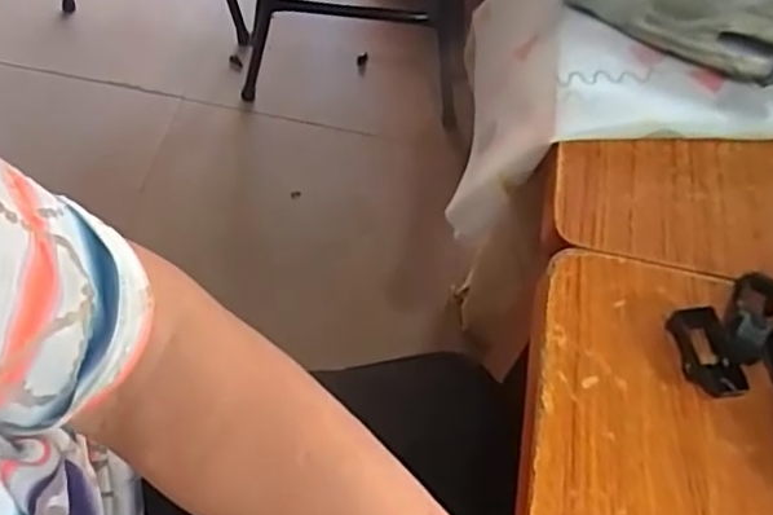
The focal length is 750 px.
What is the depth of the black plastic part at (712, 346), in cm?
41.1
